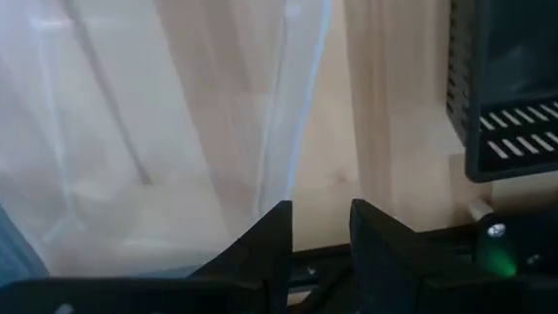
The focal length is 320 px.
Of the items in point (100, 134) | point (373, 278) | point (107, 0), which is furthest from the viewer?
point (100, 134)

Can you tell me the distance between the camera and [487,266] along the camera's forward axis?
202 millimetres

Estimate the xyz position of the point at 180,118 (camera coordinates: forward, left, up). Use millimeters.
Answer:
(185, 56, 22)

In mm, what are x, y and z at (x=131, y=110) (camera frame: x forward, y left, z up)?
(182, 83, 26)

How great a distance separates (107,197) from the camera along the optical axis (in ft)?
0.69

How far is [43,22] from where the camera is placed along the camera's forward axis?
161 mm

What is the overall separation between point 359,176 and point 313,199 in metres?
0.03

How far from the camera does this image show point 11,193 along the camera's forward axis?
0.21 m

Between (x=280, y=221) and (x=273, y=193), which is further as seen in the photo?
(x=273, y=193)

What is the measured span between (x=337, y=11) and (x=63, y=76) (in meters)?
0.15

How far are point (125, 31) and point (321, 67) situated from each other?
10.2 centimetres

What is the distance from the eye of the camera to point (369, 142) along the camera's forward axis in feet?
0.63

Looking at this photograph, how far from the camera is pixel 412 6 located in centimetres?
15.8

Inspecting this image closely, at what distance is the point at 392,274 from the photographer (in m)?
0.07

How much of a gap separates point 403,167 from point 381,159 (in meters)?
0.02

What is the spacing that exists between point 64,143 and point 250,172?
0.11 metres

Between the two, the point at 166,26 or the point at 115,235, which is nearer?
the point at 166,26

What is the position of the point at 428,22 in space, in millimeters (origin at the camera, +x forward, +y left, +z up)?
(161, -77, 68)

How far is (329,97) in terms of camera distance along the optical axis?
17.9 cm

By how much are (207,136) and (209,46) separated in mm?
51

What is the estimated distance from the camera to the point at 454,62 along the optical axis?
6.30 inches

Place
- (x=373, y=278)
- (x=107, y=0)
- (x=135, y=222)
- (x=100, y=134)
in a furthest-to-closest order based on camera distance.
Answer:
(x=135, y=222)
(x=100, y=134)
(x=107, y=0)
(x=373, y=278)

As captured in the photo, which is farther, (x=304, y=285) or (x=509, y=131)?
(x=304, y=285)
